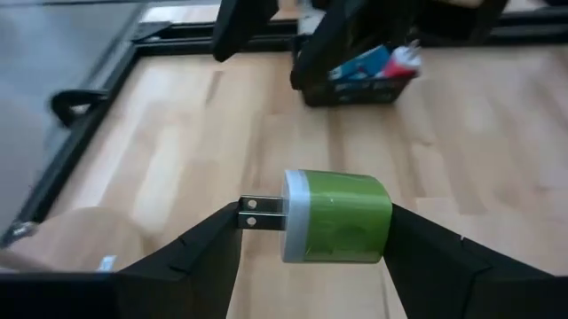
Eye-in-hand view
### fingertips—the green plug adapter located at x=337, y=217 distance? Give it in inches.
Roughly 1.0 in.

